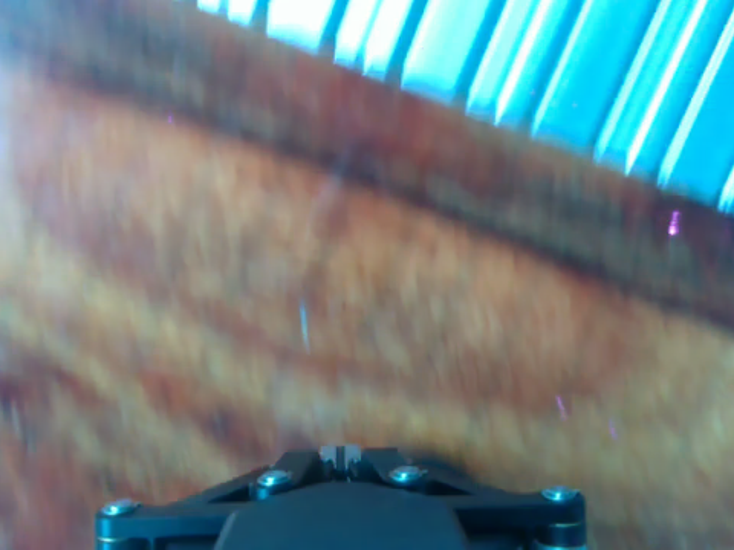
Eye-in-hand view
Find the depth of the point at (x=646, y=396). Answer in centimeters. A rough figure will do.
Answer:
Approximately 41 centimeters.
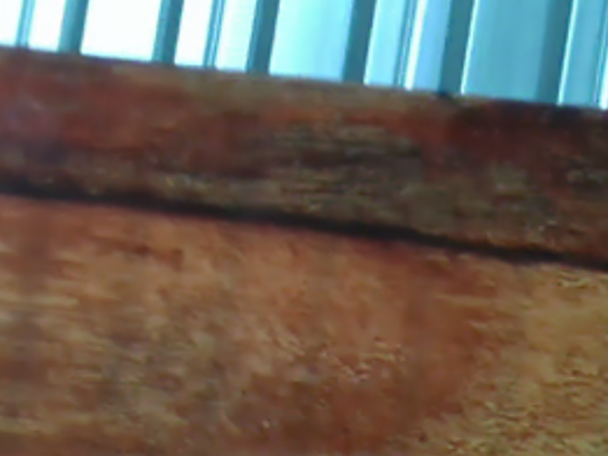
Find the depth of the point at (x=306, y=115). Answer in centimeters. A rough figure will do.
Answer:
Approximately 44 centimeters.
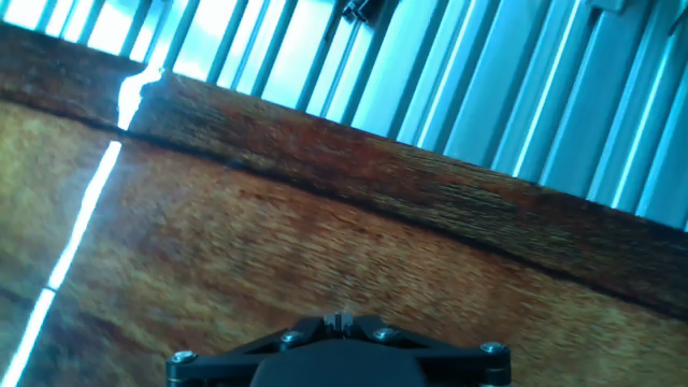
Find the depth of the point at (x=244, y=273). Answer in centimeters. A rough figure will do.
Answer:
Approximately 39 centimeters.
